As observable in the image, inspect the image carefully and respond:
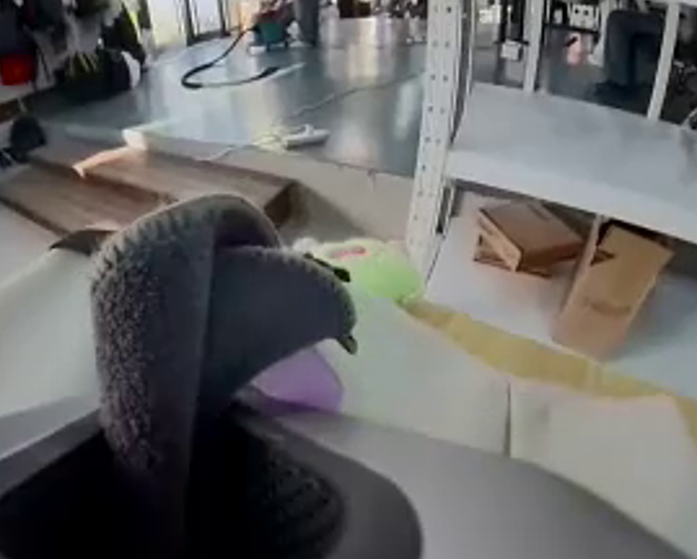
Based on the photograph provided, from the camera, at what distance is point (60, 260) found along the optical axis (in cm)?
19.3

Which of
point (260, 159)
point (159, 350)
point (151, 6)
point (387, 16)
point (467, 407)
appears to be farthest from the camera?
point (387, 16)

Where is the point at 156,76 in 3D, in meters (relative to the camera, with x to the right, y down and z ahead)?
(-1.613, -1.831, 2.904)

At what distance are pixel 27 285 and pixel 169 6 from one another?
16.677 feet

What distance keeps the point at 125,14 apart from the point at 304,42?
1.953 m

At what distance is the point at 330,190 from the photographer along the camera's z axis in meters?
1.650

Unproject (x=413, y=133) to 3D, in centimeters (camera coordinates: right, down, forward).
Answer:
(33.0, -66.3, 185.0)

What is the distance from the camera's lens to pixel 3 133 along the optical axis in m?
2.065

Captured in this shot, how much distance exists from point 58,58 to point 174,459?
364.0cm

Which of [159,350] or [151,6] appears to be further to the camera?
[151,6]

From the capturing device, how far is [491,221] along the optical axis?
1.262 metres

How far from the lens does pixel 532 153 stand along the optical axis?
31.70 inches

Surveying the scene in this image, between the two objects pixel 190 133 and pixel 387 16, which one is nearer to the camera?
pixel 190 133

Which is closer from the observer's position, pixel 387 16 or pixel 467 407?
pixel 467 407

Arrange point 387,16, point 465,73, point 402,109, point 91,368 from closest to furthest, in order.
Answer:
point 91,368, point 465,73, point 402,109, point 387,16

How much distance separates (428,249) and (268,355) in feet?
2.954

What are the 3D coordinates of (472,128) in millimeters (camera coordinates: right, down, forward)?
(294, -322, 889)

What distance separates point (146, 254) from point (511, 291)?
1274 mm

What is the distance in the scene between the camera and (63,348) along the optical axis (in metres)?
0.161

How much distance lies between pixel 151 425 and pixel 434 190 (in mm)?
824

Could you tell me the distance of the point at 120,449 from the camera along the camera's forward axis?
75 mm

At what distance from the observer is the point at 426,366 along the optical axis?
8.92 inches

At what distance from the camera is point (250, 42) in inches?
151.27
